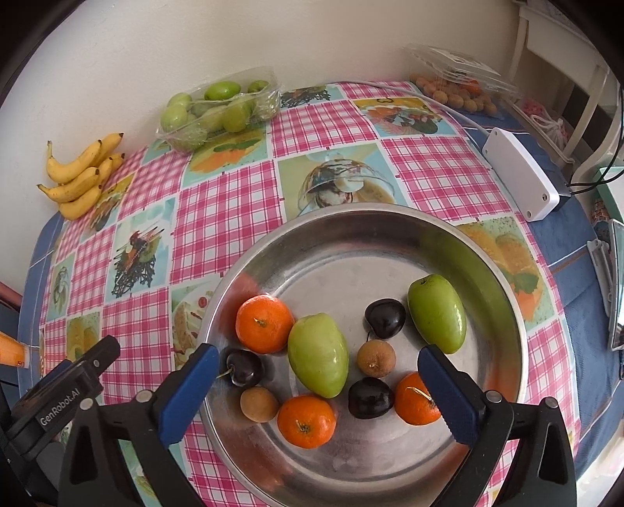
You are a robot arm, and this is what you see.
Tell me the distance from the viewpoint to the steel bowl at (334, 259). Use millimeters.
188 millimeters
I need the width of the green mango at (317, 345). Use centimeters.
3.6 centimeters
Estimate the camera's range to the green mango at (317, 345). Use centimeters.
13.4 centimeters
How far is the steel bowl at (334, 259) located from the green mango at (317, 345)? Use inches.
3.0 inches
